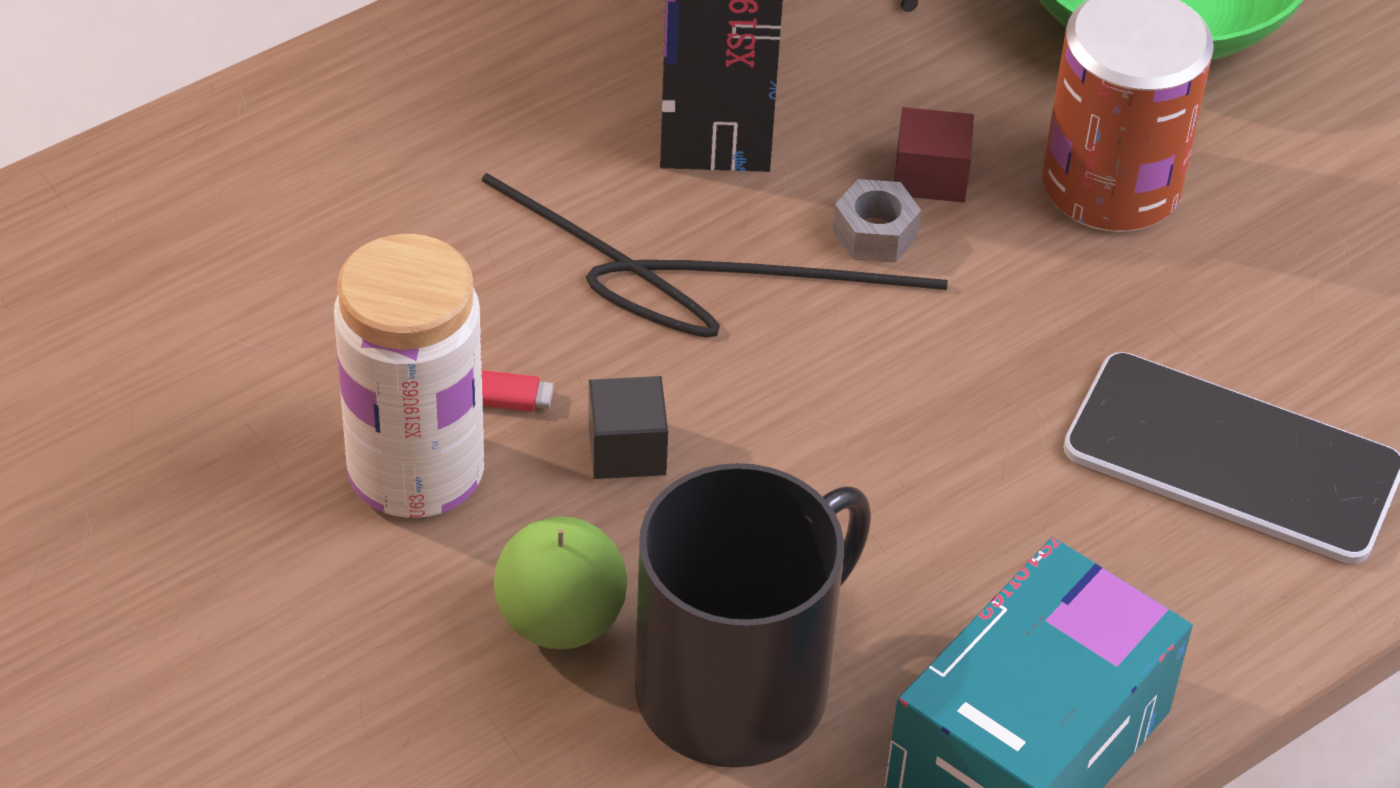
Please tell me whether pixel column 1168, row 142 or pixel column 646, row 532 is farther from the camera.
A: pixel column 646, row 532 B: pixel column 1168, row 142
B: pixel column 1168, row 142
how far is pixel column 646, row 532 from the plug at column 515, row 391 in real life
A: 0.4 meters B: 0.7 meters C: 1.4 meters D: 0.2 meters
D: 0.2 meters
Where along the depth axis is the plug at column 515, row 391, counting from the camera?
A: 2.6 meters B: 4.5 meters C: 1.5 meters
C: 1.5 meters
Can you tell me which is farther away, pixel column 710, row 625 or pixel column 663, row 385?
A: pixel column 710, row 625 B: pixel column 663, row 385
B: pixel column 663, row 385
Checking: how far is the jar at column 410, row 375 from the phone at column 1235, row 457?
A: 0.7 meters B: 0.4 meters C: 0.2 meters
B: 0.4 meters
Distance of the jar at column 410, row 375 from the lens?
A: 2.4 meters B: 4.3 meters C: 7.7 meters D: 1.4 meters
D: 1.4 meters
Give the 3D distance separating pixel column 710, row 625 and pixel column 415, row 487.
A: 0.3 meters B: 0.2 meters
B: 0.2 meters
